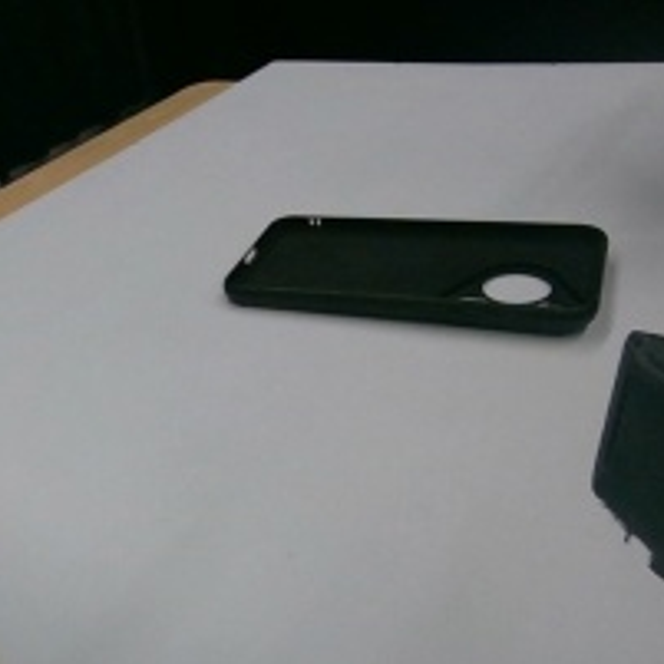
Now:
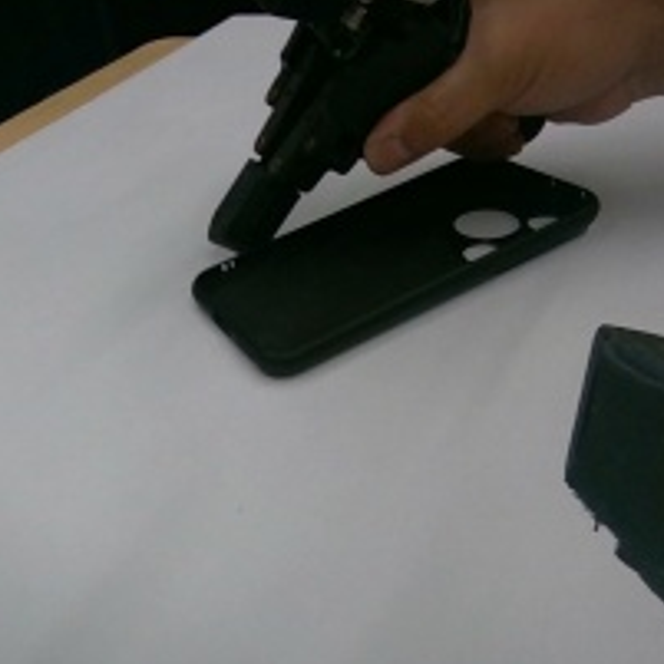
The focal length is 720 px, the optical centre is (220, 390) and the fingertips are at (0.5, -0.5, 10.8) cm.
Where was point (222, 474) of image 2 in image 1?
[254, 486]
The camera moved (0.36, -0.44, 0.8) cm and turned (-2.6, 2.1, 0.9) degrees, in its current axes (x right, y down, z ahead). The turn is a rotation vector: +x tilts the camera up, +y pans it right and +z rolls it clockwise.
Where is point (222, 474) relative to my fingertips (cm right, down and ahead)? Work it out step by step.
Same point in image 1: (254, 486)
Lens distortion: small, but there's too little parallax to triangulate reliably
Depth: about 23.8 cm
Right of the camera = (x - centre x) * depth / focal length = (222 - 220) * 23.8 / 720 = 0.1 cm
Down from the camera = (y - centre y) * depth / focal length = (474 - 390) * 23.8 / 720 = 2.8 cm
Offset = (right, down, depth) - fingertips = (0.1, 2.8, 23.8) - (0.5, -0.5, 10.8) = (-0.4, 3.3, 13.0) cm
Between the fingers? no
